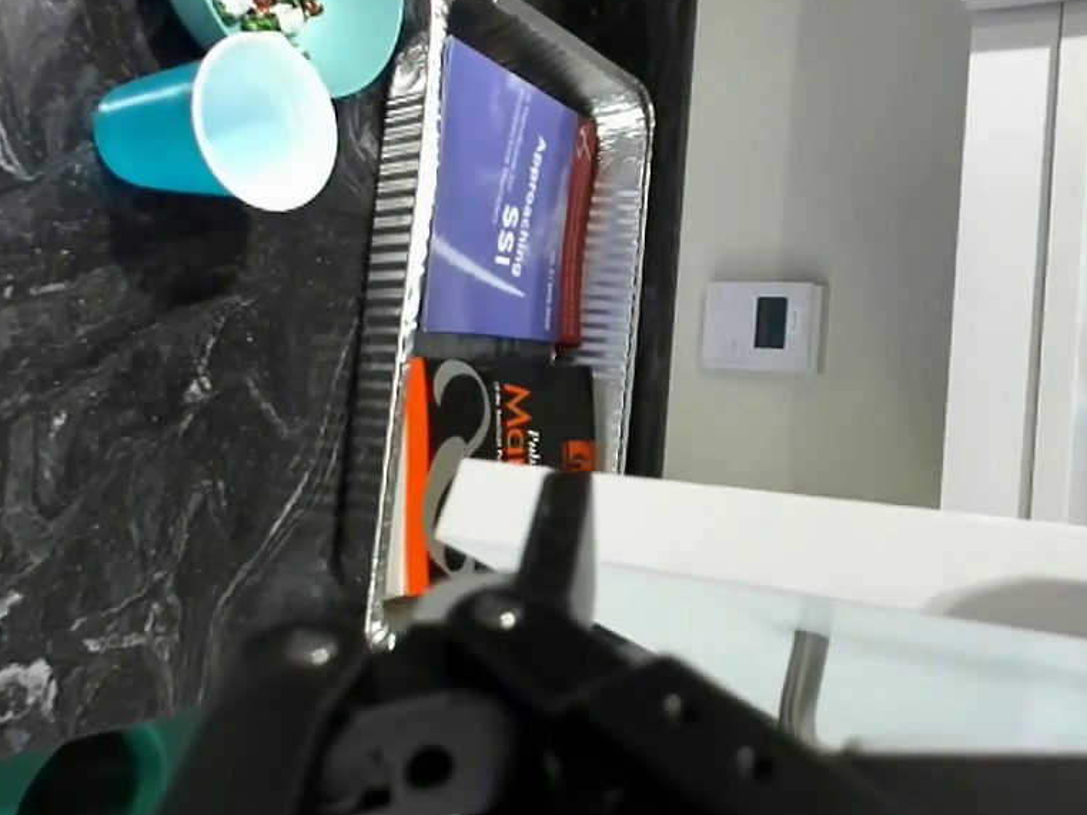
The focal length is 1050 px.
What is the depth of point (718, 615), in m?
0.230
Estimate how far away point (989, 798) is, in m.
0.090
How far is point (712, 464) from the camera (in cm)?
101.3
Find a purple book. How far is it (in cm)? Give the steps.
Pixel: (507, 124)
Edges: (490, 334), (512, 75)
Span in the image = √((512 - 490)² + (334 - 75)²) = 260 px
Actual span ≈ 22.1 cm
Depth = focal length × actual span / span in the image = 1050 × 22.1 / 260 = 89.2 cm
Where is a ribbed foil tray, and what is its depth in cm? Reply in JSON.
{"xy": [481, 14], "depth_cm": 86.1}
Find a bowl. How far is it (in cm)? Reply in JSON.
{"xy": [348, 36], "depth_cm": 76.1}
